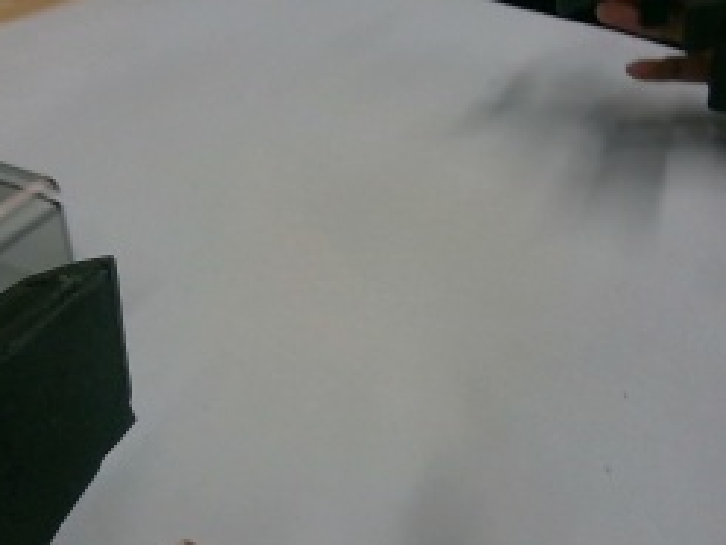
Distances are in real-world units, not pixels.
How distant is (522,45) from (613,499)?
40.6 cm

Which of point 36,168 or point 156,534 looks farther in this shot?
point 36,168

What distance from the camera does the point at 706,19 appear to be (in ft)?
1.06

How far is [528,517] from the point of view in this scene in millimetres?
209

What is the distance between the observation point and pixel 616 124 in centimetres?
42.9

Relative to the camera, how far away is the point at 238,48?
462 millimetres

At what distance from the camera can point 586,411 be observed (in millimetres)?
244

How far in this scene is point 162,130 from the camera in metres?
0.37

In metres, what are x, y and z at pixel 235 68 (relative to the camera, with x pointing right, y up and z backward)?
(-0.087, 0.140, -0.437)

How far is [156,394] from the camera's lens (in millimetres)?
233

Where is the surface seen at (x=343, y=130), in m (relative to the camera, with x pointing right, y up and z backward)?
(-0.011, 0.087, -0.388)

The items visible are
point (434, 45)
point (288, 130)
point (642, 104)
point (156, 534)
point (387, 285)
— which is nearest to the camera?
point (156, 534)

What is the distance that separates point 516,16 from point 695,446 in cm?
45.3

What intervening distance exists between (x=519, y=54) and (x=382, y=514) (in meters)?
0.41

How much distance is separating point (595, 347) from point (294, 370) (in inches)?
5.05

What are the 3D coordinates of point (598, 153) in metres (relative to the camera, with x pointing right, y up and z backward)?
(0.149, 0.075, -0.397)

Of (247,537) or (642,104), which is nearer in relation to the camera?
(247,537)

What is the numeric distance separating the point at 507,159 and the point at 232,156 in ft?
0.53

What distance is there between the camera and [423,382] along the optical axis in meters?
0.25

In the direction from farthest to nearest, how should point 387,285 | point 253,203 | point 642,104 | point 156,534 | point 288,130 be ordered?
1. point 642,104
2. point 288,130
3. point 253,203
4. point 387,285
5. point 156,534

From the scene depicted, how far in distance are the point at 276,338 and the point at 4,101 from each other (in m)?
0.25

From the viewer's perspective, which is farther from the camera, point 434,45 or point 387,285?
point 434,45

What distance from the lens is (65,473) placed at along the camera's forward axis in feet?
0.25
